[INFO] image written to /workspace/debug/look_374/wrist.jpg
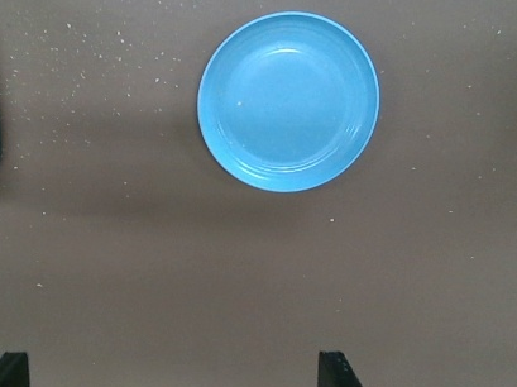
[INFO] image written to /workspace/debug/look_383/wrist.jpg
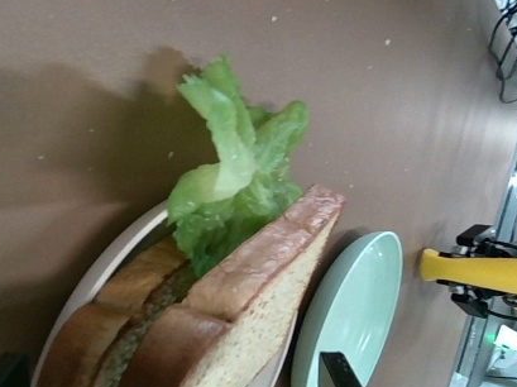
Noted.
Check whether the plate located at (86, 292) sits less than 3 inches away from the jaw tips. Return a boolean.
true

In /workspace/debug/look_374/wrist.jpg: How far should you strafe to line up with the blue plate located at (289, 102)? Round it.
right: 4 inches

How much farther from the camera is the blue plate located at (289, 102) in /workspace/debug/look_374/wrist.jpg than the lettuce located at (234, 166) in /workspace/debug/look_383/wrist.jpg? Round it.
13 inches

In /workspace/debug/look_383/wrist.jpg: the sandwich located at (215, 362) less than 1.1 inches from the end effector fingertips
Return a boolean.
true

